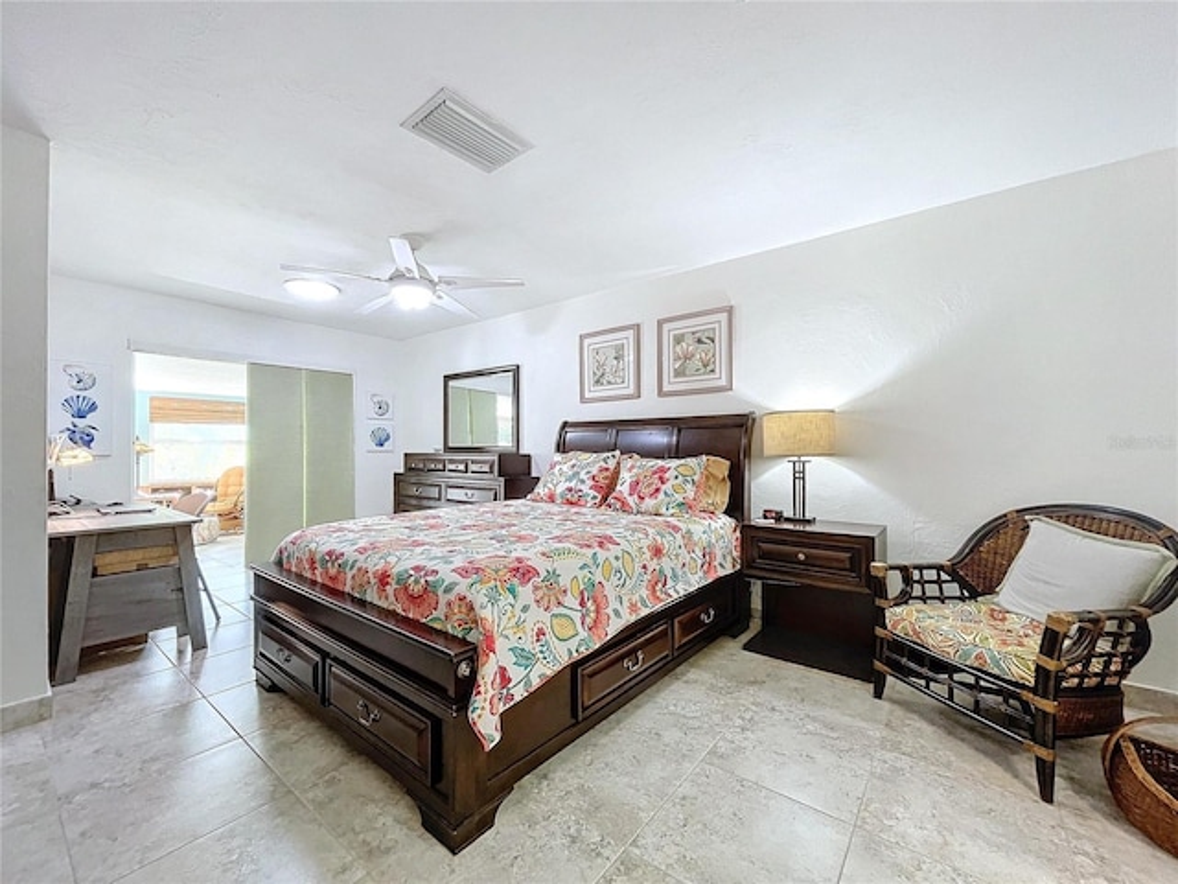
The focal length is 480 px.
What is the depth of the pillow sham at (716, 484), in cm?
334.2
